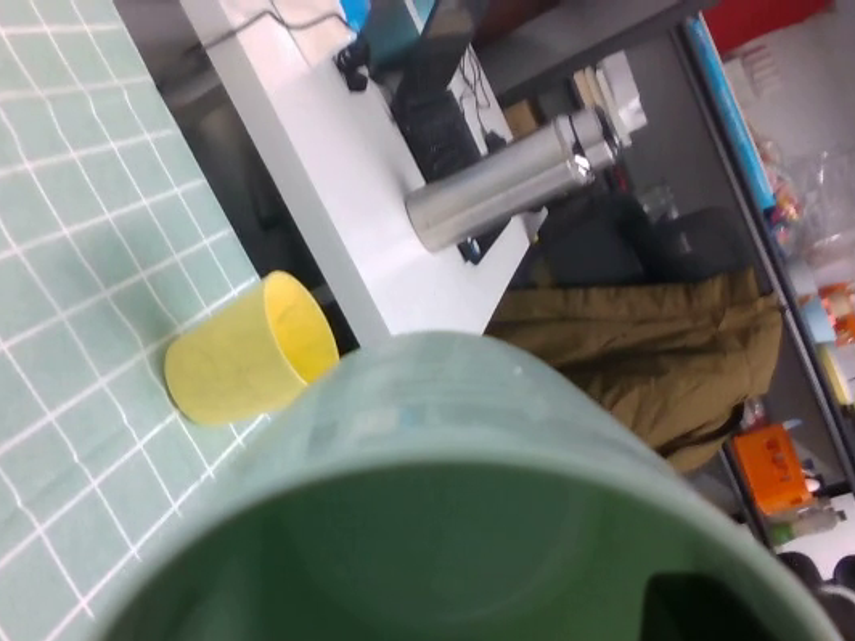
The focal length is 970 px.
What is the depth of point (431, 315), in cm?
105.2
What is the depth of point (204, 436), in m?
0.580
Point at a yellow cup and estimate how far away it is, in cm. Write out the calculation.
Location: (249, 349)
Edge pixels: (178, 407), (322, 310)
Apparent size = √((322 - 178)² + (407 - 310)²) = 174 px
True size ≈ 10.3 cm
Depth = focal length × true size / apparent size = 970 × 10.3 / 174 = 57.4 cm
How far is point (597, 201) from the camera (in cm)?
181.4
